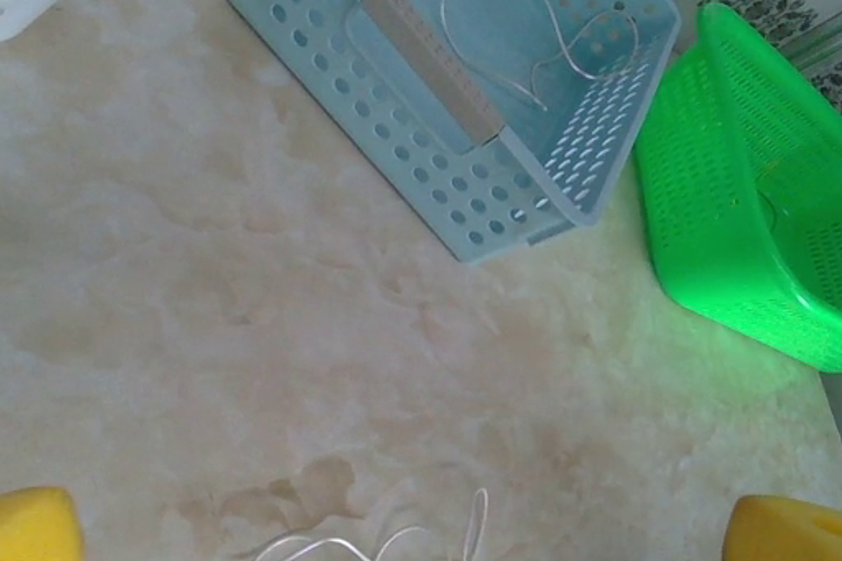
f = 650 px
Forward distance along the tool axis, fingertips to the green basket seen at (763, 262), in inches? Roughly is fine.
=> 12 in
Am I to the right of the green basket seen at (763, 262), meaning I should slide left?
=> no
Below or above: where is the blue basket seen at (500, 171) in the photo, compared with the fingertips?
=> above
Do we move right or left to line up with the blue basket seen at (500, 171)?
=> right
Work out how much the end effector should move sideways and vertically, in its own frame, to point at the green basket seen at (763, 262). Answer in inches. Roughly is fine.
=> right: 9 in, then down: 4 in
